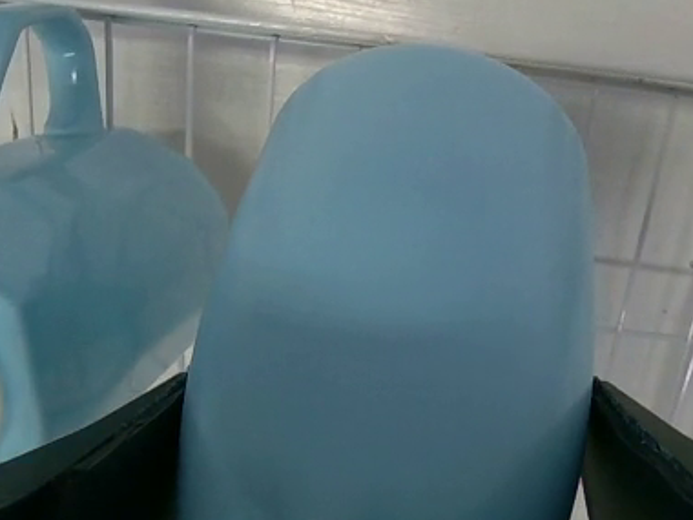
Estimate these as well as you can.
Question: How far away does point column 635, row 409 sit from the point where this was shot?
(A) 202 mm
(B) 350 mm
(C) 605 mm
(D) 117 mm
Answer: D

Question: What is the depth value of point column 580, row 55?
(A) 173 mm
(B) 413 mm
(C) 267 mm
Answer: C

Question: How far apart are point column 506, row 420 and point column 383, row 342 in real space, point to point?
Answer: 21 mm.

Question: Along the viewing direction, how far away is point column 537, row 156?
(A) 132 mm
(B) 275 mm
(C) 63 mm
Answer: A

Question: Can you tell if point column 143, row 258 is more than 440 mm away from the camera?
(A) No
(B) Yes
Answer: A

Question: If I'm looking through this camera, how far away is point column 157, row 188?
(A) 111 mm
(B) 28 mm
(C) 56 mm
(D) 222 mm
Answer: D

